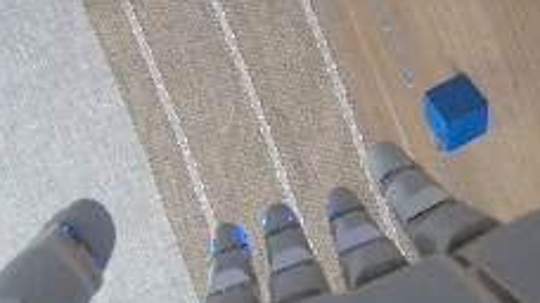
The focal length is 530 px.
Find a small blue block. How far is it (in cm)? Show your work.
Pixel: (453, 102)
Edge pixels: (443, 83), (470, 138)
Apparent size = √((470 − 443)² + (138 − 83)²) = 61 px
Physical size ≈ 3.2 cm
Distance from the camera = focal length × physical size ÷ apparent size = 530 × 3.2 ÷ 61 = 27.8 cm
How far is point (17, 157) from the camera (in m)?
0.698
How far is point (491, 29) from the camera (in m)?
0.249
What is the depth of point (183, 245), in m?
0.689
